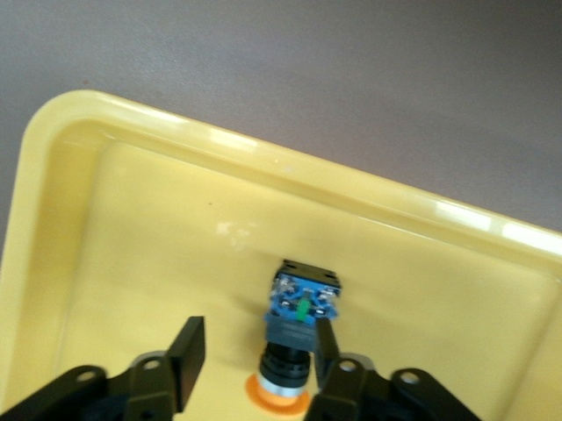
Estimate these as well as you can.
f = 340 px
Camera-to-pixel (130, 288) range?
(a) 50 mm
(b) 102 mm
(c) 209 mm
(c) 209 mm

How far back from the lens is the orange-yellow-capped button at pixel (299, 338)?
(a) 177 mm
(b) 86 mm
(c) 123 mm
(a) 177 mm

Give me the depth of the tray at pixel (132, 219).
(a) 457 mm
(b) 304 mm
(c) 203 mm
(c) 203 mm

